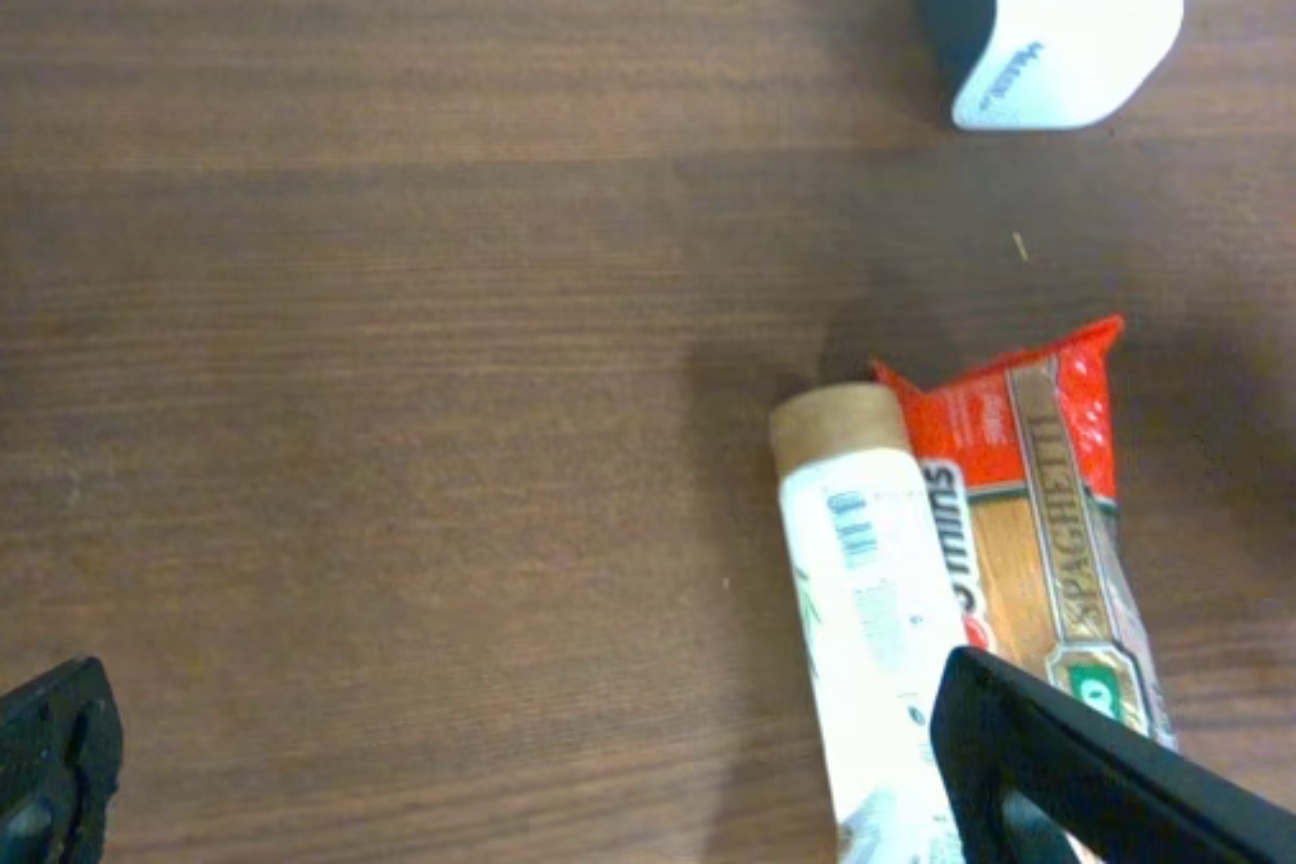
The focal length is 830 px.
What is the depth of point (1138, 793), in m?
0.07
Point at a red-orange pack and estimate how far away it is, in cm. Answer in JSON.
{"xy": [1008, 428], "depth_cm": 29.4}
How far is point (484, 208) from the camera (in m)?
0.36
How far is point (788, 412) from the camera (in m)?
0.31
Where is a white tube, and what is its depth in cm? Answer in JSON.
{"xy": [883, 632], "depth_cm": 27.0}
